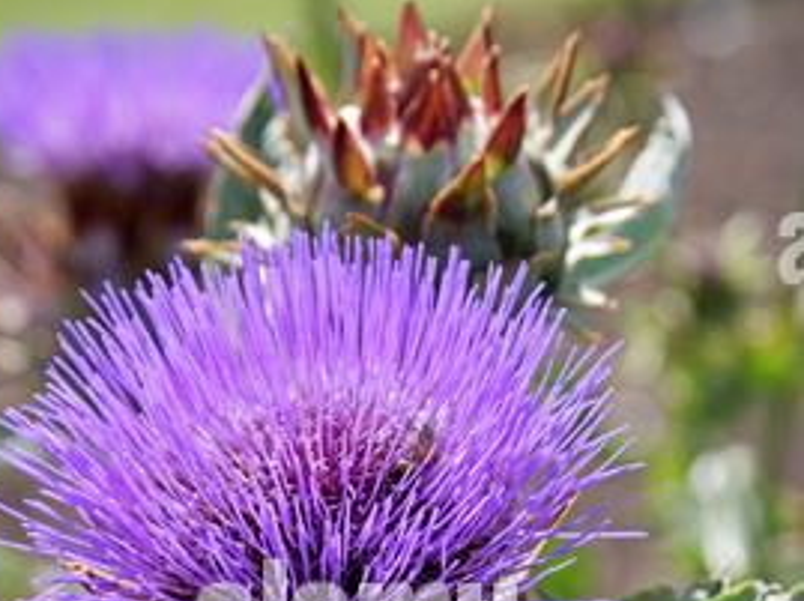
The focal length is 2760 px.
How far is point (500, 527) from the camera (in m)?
0.40
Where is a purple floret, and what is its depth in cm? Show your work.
Pixel: (306, 438)
Edges: (1, 455), (605, 402)
Apparent span = √((605 − 1)² + (455 − 402)²) = 606 px
Physical span ≈ 8.9 cm
Depth = focal length × physical span / apparent span = 2760 × 8.9 / 606 = 40.5 cm
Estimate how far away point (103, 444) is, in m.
0.40
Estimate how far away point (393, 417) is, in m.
0.41
